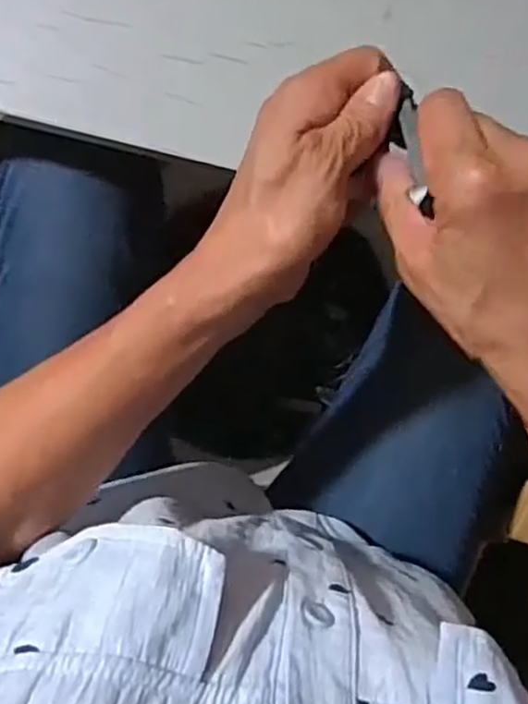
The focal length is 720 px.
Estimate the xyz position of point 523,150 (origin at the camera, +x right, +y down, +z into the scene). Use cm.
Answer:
(9.5, -7.4, 25.4)

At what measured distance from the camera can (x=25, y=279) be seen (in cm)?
45.5

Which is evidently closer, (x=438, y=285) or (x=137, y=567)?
(x=137, y=567)

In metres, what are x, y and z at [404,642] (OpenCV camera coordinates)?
(0.053, 0.109, 0.268)

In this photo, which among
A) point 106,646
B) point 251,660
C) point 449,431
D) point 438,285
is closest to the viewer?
point 106,646

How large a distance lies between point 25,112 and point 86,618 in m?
0.266

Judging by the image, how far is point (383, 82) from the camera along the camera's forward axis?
0.293 m

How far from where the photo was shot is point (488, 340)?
280mm

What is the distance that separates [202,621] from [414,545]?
260mm

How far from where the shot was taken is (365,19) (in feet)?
1.265

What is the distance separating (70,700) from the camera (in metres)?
0.211

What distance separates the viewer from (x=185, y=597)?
0.246m

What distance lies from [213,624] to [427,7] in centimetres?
33.2

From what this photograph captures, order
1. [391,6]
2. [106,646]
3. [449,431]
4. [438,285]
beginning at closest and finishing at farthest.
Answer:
1. [106,646]
2. [438,285]
3. [391,6]
4. [449,431]

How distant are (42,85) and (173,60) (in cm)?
7.0

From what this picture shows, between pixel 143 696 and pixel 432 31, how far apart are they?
1.150 feet

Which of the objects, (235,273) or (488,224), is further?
(235,273)

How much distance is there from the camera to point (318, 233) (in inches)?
11.05

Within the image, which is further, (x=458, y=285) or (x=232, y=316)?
(x=232, y=316)

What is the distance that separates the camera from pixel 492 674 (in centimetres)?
25.4

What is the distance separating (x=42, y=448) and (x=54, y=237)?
0.167m

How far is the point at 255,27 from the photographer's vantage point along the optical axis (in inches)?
15.12

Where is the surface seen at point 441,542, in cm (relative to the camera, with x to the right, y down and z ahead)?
(11.8, 12.7, 47.2)
